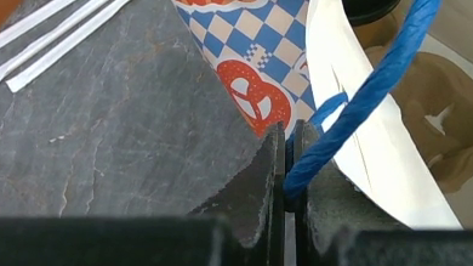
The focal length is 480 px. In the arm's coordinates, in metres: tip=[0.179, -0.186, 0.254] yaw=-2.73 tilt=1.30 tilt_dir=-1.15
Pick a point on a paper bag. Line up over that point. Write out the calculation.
Paper bag: pixel (274, 35)
Spot straight below the gripper: (310, 224)
Offset right in the picture ~ -0.009 m
Offset up in the picture ~ 0.054 m
Picture right, in the arm's axes = (cos(yaw), sin(yaw)) = (cos(-2.73), sin(-2.73)) = (-0.916, -0.400)
Picture up, in the arm's axes = (-sin(yaw), cos(yaw)) = (0.400, -0.916)
Move = offset right * picture right + offset up * picture up = -0.009 * (-0.916, -0.400) + 0.054 * (0.400, -0.916) = (0.030, -0.046) m
Target = tip + move = (0.179, -0.186) + (0.030, -0.046) = (0.209, -0.232) m
Distance to move = sqrt(0.030**2 + (-0.046)**2) = 0.055 m
Already lined up (within 0.02 m)? 0.055 >= 0.02, so no
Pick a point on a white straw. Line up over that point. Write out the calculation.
White straw: pixel (53, 6)
Spot straight below the gripper: (310, 224)
Offset right in the picture ~ -0.243 m
Offset up in the picture ~ 0.202 m
Picture right, in the arm's axes = (cos(yaw), sin(yaw)) = (cos(-2.73), sin(-2.73)) = (-0.916, -0.400)
Picture up, in the arm's axes = (-sin(yaw), cos(yaw)) = (0.400, -0.916)
Move = offset right * picture right + offset up * picture up = -0.243 * (-0.916, -0.400) + 0.202 * (0.400, -0.916) = (0.303, -0.088) m
Target = tip + move = (0.179, -0.186) + (0.303, -0.088) = (0.482, -0.274) m
Distance to move = sqrt(0.303**2 + (-0.088)**2) = 0.316 m
Already lined up (within 0.02 m)? 0.316 >= 0.02, so no
